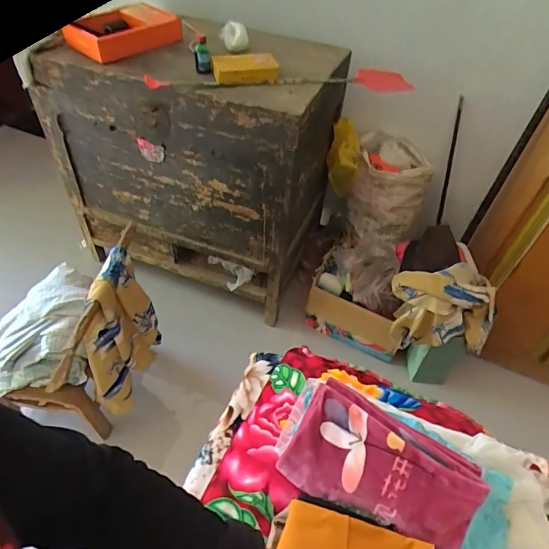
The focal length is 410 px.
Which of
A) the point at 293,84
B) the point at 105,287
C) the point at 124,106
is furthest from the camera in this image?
the point at 124,106

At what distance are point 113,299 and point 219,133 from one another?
1.883 ft

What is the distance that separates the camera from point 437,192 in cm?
162.7

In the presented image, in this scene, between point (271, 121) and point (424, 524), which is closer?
point (424, 524)

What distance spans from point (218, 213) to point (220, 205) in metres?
0.041

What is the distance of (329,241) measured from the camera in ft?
5.774

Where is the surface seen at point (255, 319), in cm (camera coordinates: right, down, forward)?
(-8.5, 20.5, 186.1)

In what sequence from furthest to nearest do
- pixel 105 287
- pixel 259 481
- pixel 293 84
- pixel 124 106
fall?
pixel 124 106 → pixel 293 84 → pixel 105 287 → pixel 259 481

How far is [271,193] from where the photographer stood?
129.5 cm

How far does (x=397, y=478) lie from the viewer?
2.413 feet

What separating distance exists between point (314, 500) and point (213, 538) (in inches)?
15.81

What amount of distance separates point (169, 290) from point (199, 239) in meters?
0.447

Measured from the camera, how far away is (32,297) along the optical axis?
4.178 feet

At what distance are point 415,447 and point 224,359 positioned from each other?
1.447 metres

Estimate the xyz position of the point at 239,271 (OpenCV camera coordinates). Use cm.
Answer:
(-15.0, -1.3, 173.4)

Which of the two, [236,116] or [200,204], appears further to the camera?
[200,204]

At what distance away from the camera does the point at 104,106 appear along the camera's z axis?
1370 mm

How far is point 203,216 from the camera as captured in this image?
1512mm

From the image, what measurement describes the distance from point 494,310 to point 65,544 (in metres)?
1.405

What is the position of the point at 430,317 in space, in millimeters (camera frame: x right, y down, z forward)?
(512, 140, 1337)

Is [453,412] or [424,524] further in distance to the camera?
[453,412]

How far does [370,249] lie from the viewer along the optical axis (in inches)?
63.34

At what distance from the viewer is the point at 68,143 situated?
1.571 m
